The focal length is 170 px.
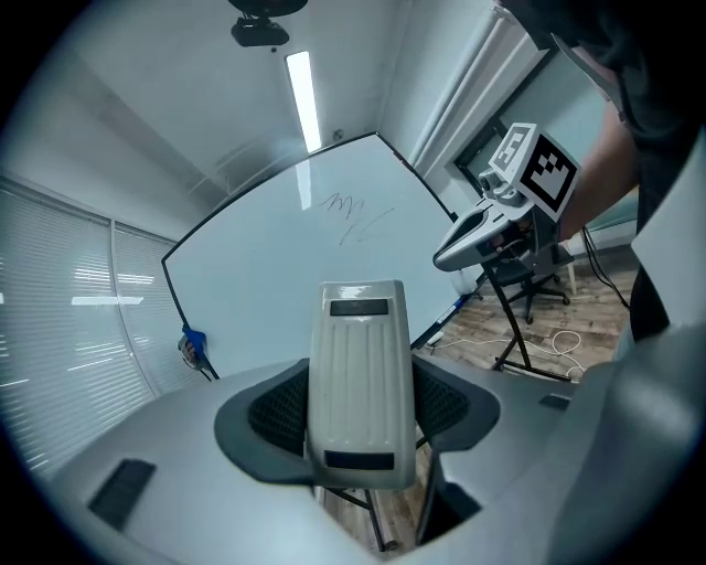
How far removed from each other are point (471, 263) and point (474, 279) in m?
0.575

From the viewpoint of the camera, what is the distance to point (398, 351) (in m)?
0.079

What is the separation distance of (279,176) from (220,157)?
77.85 inches

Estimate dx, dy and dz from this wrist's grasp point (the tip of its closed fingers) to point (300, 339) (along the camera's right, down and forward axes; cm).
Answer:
(-19.6, 15.3, 43.6)

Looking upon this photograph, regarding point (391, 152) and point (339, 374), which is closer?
point (339, 374)

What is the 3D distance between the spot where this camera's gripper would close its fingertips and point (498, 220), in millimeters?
180

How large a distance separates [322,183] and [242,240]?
392 mm

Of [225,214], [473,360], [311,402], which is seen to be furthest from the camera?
[473,360]

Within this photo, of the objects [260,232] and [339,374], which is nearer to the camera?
[339,374]

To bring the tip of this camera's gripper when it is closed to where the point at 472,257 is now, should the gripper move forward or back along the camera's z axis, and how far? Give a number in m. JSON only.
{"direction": "forward", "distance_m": 0.050}

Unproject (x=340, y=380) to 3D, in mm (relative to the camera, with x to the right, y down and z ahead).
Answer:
(-7, 48, 72)

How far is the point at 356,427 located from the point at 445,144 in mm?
2949

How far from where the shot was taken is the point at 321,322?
9.2cm

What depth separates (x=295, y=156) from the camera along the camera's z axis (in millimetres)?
2203

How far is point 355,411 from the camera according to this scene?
67 mm

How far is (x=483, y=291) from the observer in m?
2.059

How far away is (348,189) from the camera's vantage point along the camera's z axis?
640 millimetres

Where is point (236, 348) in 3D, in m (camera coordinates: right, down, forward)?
(-0.429, 0.248, 0.506)

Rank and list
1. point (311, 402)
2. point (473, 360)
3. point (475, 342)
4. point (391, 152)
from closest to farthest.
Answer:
1. point (311, 402)
2. point (391, 152)
3. point (473, 360)
4. point (475, 342)

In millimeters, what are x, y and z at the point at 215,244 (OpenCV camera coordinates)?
(-548, -141, 537)

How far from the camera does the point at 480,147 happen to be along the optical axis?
64.72 inches

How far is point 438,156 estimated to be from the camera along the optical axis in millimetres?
2032

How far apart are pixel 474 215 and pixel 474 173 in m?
3.092

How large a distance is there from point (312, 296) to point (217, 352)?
43.2cm

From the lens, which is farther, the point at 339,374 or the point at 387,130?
the point at 387,130

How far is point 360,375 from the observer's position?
0.073 m

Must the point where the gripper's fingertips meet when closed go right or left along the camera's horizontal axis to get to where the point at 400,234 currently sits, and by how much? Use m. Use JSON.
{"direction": "right", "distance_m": 0.178}
